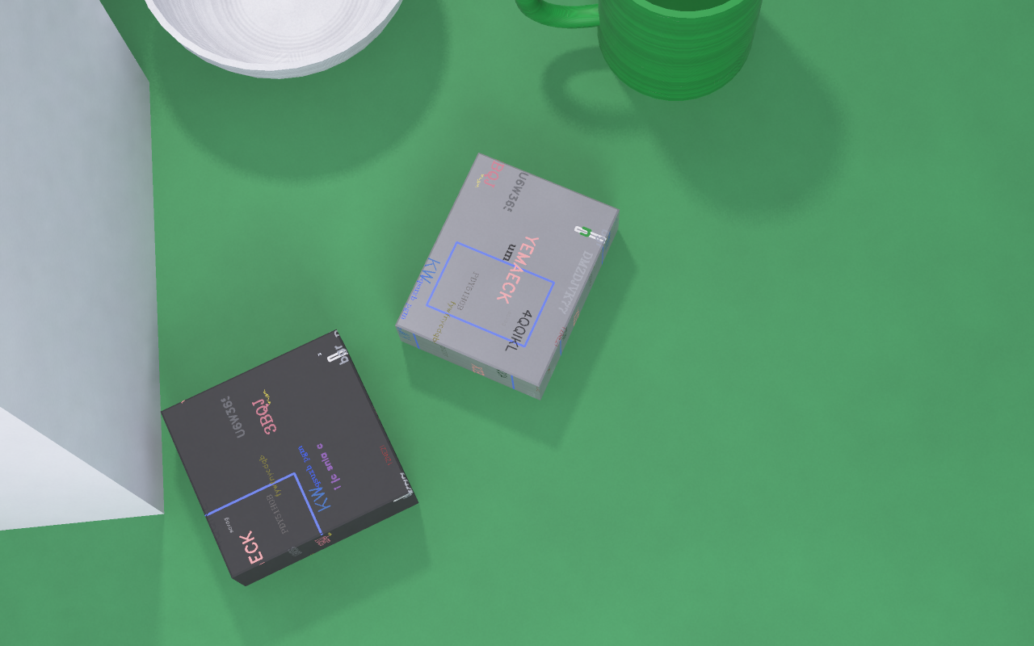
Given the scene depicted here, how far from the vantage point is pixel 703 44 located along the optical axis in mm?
671

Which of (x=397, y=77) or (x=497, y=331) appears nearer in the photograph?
(x=497, y=331)

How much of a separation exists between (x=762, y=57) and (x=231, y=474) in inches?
11.84

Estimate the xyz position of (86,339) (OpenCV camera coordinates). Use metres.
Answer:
(-0.158, 0.006, 0.589)

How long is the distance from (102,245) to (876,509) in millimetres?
333

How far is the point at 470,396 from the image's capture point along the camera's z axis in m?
0.690

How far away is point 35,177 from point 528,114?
0.819ft

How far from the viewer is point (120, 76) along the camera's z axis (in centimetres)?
68.2

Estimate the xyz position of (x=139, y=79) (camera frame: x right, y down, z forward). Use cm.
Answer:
(-16.8, -10.9, 71.6)

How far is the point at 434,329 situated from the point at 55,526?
0.596 ft

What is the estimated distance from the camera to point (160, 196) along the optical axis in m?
0.720

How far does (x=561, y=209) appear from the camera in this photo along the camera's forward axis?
2.244ft

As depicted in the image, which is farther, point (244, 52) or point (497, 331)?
point (244, 52)

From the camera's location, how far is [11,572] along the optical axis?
0.676 m

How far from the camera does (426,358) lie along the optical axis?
0.695 meters

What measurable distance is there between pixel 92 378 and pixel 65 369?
0.033m

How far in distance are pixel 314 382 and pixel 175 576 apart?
0.101 meters

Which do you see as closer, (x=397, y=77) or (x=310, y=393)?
(x=310, y=393)

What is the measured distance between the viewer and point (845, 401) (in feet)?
2.241

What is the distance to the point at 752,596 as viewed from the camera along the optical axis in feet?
2.172

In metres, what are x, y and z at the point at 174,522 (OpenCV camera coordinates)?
(-0.145, 0.084, 0.679)
